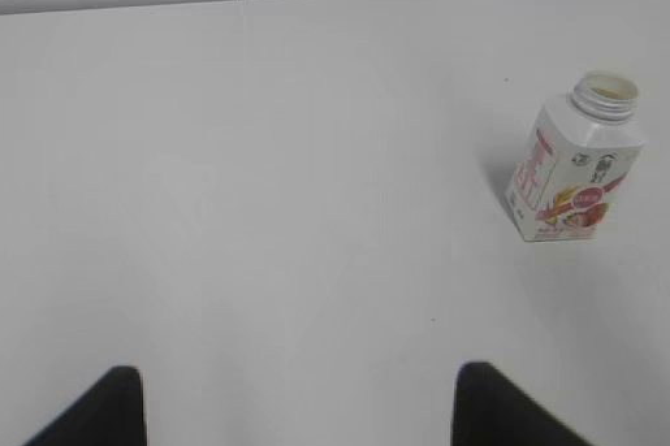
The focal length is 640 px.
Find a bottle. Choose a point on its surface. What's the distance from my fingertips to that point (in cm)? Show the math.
Where the fingertips would meet: pixel (299, 412), depth ≈ 12.0 cm
Bottle: pixel (574, 160), depth ≈ 40.8 cm
Forward = object depth - fingertip depth = 40.8 - 12.0 = 28.8 cm
Right of the fingertips ≈ 18.0 cm
Down from the fingertips ≈ -7.5 cm
Distance = √(forward² + right² + down²) = √(28.8² + 18.0² + (-7.5)²) = 34.8 cm
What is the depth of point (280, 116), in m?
0.57
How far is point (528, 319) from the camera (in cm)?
42.2
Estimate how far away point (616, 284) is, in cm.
44.1
